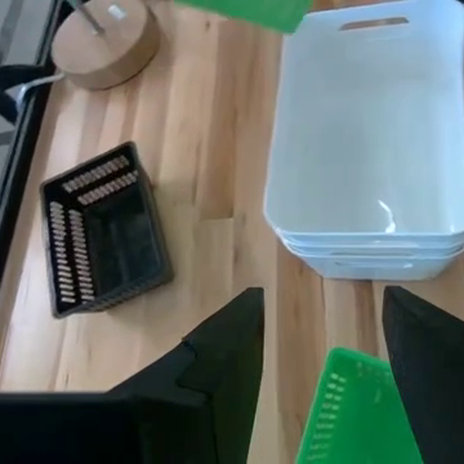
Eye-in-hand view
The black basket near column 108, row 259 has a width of 11.1 centimeters.
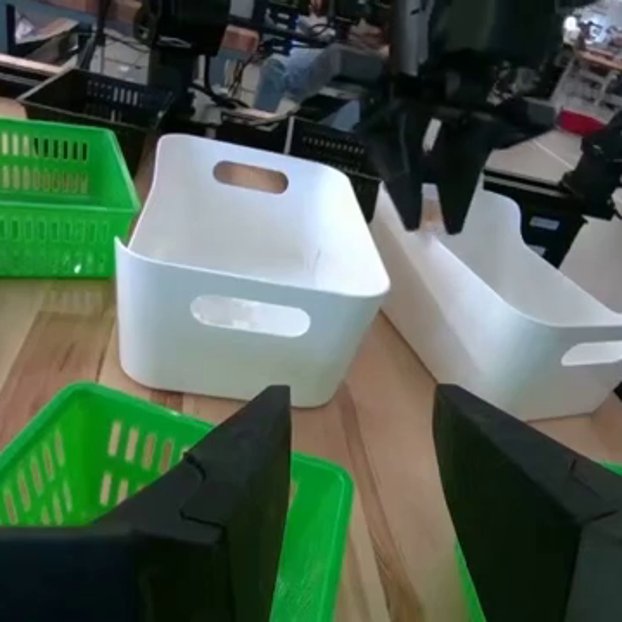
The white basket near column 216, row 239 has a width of 12.5 centimeters.
